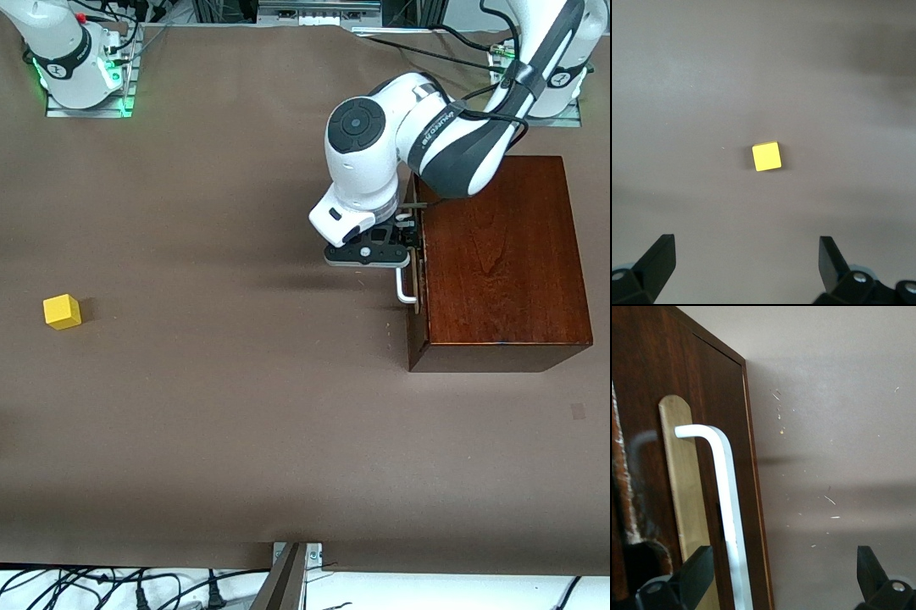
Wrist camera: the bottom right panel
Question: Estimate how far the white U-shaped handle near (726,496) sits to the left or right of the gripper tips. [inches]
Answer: 1.4 left

